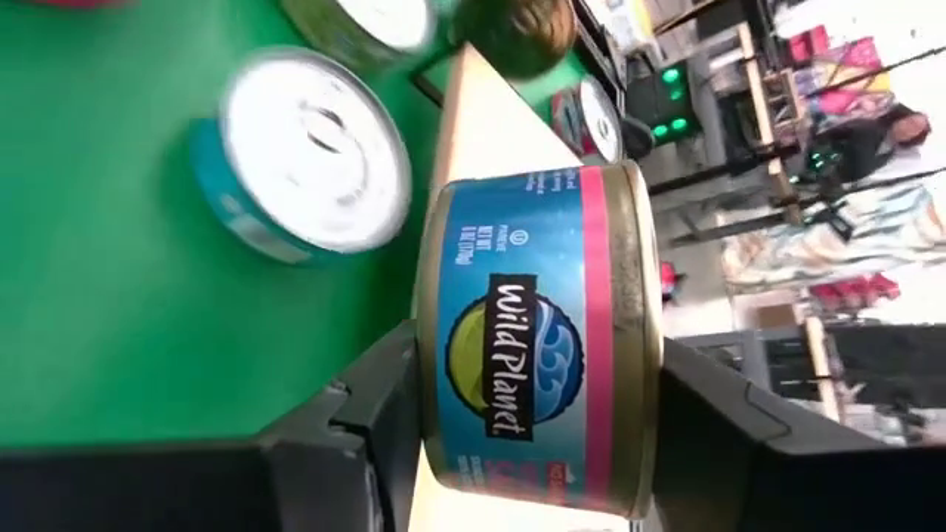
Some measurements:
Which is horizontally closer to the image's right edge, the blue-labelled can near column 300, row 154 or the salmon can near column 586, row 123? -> the salmon can
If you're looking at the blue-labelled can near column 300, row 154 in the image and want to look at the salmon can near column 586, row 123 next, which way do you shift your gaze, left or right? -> right
